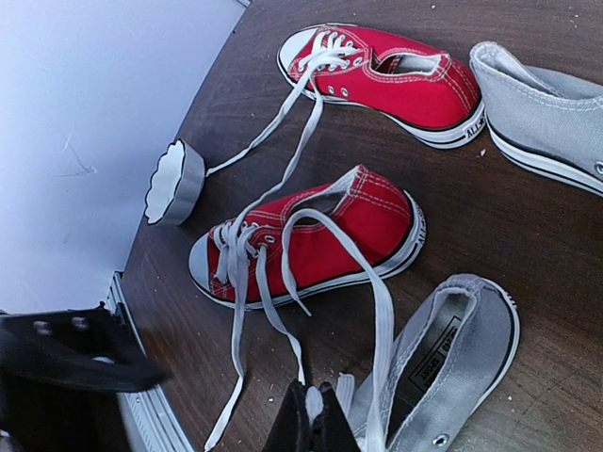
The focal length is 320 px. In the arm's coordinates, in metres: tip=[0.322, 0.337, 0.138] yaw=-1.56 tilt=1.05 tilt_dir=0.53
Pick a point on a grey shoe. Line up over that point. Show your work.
Grey shoe: pixel (545, 113)
Spot straight below the gripper: (398, 379)
Gap right in the image ≈ 0.100 m
Gap up in the image ≈ 0.109 m
Image right, in the arm's axes = (cos(yaw), sin(yaw)) = (cos(-1.56), sin(-1.56)) = (0.011, -1.000)
Image up, in the arm's axes = (-sin(yaw), cos(yaw)) = (1.000, 0.011)
Move = gap right · image right + gap up · image up = 0.100 · (0.011, -1.000) + 0.109 · (1.000, 0.011) = (0.110, -0.099) m
Goal = tip + move = (0.322, 0.337) + (0.110, -0.099) = (0.432, 0.238) m
Distance to move = √(0.110² + (-0.099)²) = 0.148 m
Lined up before the move (within 0.02 m)? 0.148 ≥ 0.02, so no
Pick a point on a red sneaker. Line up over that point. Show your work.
Red sneaker: pixel (397, 75)
Spot straight below the gripper: (398, 379)
Gap right in the image ≈ 0.031 m
Gap up in the image ≈ 0.172 m
Image right, in the arm's axes = (cos(yaw), sin(yaw)) = (cos(-1.56), sin(-1.56)) = (0.011, -1.000)
Image up, in the arm's axes = (-sin(yaw), cos(yaw)) = (1.000, 0.011)
Move = gap right · image right + gap up · image up = 0.031 · (0.011, -1.000) + 0.172 · (1.000, 0.011) = (0.172, -0.029) m
Goal = tip + move = (0.322, 0.337) + (0.172, -0.029) = (0.494, 0.308) m
Distance to move = √(0.172² + (-0.029)²) = 0.174 m
Lined up before the move (within 0.02 m)? 0.174 ≥ 0.02, so no
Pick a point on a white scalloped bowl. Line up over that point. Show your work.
White scalloped bowl: pixel (176, 198)
Spot straight below the gripper: (398, 379)
Gap right in the image ≈ -0.296 m
Gap up in the image ≈ 0.217 m
Image right, in the arm's axes = (cos(yaw), sin(yaw)) = (cos(-1.56), sin(-1.56)) = (0.011, -1.000)
Image up, in the arm's axes = (-sin(yaw), cos(yaw)) = (1.000, 0.011)
Move = gap right · image right + gap up · image up = -0.296 · (0.011, -1.000) + 0.217 · (1.000, 0.011) = (0.214, 0.298) m
Goal = tip + move = (0.322, 0.337) + (0.214, 0.298) = (0.536, 0.635) m
Distance to move = √(0.214² + 0.298²) = 0.367 m
Lined up before the move (within 0.02 m)? 0.367 ≥ 0.02, so no
